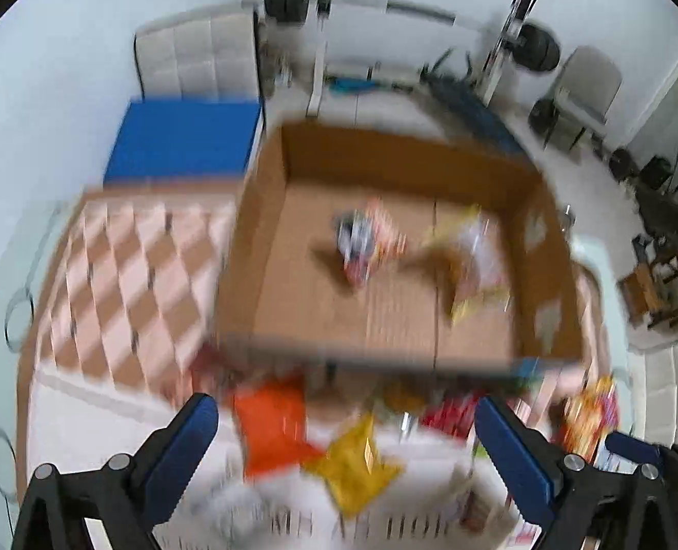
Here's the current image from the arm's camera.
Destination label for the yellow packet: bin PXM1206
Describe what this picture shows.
An open cardboard box with a couple of packets in it sits on a covered table, with more colourful packets in front of it, black and blue gripper fingers at the bottom edge, and weightlifting equipment and chairs in the background.
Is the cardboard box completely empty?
No, there are a couple of packets inside the cardboard box.
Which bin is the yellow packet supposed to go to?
The yellow packet should go to bin PXM1206.
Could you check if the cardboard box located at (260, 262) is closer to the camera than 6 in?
No.
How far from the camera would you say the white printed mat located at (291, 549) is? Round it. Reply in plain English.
Roughly 9 in.
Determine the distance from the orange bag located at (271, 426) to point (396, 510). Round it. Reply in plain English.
Just about 6 in.
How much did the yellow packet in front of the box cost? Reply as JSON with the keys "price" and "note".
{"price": null, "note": "The photo does not show what the packet cost."}
